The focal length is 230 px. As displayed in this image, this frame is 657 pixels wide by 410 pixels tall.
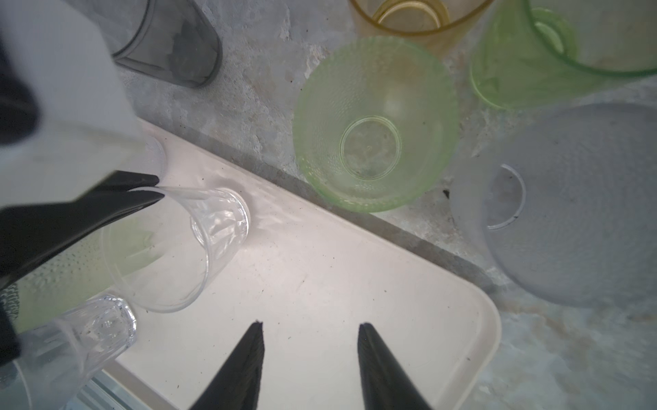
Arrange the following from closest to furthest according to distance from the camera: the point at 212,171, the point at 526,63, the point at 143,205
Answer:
the point at 526,63 → the point at 143,205 → the point at 212,171

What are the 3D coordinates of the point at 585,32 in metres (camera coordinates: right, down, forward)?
(0.170, -0.099, 0.143)

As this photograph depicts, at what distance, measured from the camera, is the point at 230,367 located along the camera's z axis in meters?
0.07

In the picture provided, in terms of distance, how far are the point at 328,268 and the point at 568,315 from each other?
0.17 meters

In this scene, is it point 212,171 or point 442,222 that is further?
point 212,171

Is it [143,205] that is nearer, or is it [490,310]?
[143,205]

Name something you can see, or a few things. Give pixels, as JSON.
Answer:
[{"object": "frosted glass", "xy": [569, 206]}, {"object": "ribbed green glass", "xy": [373, 124]}, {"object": "amber glass", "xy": [409, 17]}]

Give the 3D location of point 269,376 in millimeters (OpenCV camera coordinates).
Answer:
(-41, 155, 222)

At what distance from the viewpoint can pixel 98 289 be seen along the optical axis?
20.1cm

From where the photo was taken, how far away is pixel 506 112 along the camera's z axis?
0.16 metres

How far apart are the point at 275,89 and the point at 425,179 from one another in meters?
0.15

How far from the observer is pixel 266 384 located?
223 mm

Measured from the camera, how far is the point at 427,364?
182 mm

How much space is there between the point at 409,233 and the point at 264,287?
0.14 m

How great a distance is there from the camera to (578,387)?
0.16 meters

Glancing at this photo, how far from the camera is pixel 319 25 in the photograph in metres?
0.18

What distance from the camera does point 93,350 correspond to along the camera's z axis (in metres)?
0.22

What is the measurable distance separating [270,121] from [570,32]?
0.21 metres
